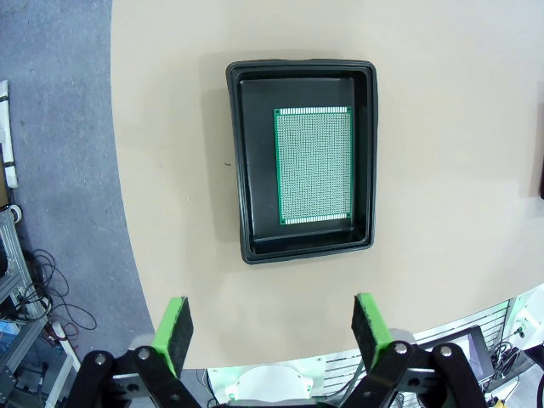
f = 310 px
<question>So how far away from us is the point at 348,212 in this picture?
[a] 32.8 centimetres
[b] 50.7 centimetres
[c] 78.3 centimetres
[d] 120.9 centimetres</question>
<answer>[a] 32.8 centimetres</answer>
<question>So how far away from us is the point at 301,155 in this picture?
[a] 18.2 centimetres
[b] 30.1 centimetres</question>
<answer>[b] 30.1 centimetres</answer>
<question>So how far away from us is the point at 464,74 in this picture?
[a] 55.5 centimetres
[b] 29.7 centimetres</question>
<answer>[b] 29.7 centimetres</answer>
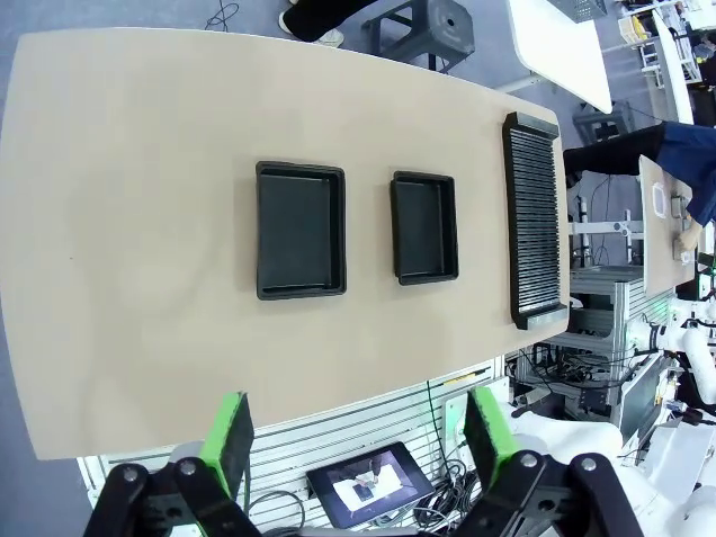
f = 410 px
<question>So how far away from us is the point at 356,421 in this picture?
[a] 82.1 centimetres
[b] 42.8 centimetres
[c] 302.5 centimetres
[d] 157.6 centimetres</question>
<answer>[a] 82.1 centimetres</answer>
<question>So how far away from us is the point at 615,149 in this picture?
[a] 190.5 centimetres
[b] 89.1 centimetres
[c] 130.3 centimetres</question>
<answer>[a] 190.5 centimetres</answer>
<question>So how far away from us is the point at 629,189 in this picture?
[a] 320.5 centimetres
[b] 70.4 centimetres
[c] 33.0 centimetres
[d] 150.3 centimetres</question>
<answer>[a] 320.5 centimetres</answer>
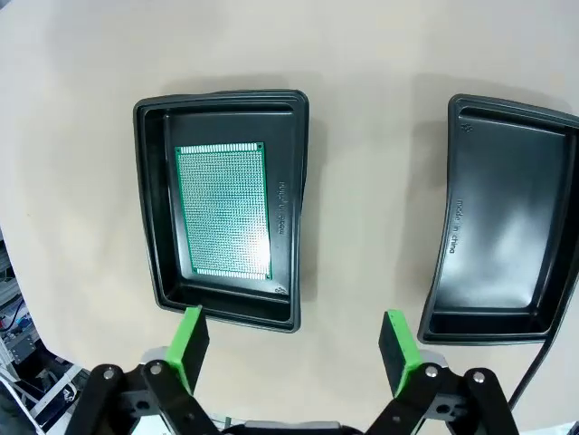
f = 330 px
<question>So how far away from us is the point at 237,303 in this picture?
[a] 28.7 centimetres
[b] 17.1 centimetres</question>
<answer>[a] 28.7 centimetres</answer>
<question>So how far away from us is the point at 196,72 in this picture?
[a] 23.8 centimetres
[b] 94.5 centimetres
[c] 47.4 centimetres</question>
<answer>[a] 23.8 centimetres</answer>
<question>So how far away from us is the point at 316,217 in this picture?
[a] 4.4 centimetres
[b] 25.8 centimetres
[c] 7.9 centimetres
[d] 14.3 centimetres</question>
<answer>[b] 25.8 centimetres</answer>
